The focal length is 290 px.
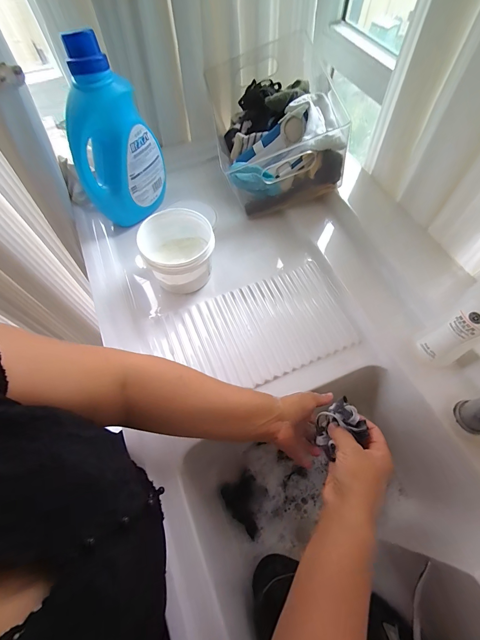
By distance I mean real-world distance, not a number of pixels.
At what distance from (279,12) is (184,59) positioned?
0.825 feet

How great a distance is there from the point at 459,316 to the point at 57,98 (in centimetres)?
106.1

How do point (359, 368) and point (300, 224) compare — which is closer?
point (359, 368)

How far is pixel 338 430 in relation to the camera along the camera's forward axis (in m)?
0.364

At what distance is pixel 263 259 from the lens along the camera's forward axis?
750 millimetres

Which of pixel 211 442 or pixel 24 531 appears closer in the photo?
pixel 24 531

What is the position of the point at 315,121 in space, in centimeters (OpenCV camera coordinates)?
(13.8, -36.4, 53.8)

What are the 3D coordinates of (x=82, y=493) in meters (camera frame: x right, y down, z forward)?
(-0.117, 0.128, 0.218)

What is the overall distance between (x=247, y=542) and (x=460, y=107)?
2.459 feet

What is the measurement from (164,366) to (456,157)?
54.0 centimetres

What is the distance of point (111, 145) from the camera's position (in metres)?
0.545

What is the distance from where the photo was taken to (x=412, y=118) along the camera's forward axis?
0.494 meters

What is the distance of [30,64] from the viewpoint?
0.737 meters

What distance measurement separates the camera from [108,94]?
469 millimetres

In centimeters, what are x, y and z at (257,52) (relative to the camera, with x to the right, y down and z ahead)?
(3.9, -59.8, 65.6)

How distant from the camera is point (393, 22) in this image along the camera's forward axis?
2.589 feet

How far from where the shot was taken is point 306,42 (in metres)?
0.666

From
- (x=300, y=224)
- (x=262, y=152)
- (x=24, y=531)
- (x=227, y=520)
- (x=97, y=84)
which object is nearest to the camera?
(x=24, y=531)

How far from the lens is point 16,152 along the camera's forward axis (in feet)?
1.694

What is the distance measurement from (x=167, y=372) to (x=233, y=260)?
0.439 meters

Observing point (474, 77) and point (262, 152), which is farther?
point (262, 152)

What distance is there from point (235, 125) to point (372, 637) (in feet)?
3.007

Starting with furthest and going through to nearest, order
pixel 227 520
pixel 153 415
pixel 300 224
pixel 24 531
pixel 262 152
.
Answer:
pixel 300 224 > pixel 262 152 > pixel 227 520 > pixel 153 415 > pixel 24 531
